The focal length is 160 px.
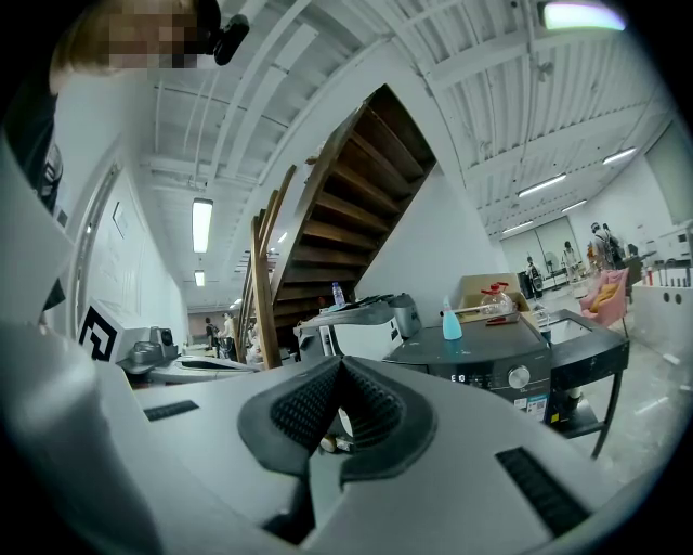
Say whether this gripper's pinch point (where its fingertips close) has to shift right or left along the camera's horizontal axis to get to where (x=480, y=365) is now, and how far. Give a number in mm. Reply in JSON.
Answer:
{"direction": "right", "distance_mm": 415}

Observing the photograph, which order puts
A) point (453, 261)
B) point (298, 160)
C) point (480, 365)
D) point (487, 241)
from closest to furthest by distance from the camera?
point (480, 365)
point (298, 160)
point (453, 261)
point (487, 241)

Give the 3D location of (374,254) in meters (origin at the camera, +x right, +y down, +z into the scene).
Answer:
(0.410, -0.271, 2.287)

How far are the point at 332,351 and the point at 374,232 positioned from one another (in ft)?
5.156

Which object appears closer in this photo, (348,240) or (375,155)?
(375,155)

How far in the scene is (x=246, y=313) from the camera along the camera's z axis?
2.286 m

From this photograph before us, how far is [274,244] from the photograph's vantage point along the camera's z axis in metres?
2.279

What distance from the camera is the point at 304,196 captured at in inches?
49.64

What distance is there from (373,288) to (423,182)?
5.267ft

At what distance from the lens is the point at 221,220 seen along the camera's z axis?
2.028 m

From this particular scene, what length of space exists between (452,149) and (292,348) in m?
3.077

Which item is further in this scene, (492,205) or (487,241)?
(492,205)

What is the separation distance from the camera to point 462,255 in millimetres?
1623

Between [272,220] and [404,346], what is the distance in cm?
160.7

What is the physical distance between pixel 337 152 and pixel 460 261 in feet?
5.513

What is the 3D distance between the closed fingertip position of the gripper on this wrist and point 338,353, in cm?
93.2

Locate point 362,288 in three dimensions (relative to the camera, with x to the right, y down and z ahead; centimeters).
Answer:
(25.4, 23.6, 242.7)

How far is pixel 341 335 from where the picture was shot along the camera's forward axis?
36.95 inches

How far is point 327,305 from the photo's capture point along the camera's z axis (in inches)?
86.51

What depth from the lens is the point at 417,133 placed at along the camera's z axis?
130.0 centimetres

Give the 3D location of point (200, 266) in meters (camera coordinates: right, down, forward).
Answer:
(-3.315, -0.162, 3.028)

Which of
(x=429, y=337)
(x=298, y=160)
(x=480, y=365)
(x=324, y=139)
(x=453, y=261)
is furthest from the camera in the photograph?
(x=453, y=261)

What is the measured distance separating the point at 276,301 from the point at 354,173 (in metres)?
1.531

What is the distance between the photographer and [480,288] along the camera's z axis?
4.596 ft

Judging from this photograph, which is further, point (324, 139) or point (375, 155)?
point (375, 155)

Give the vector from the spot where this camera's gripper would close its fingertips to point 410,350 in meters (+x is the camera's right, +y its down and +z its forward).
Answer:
(0.298, 0.290, 0.548)

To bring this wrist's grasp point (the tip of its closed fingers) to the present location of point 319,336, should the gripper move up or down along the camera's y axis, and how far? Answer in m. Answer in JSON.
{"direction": "down", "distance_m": 0.360}
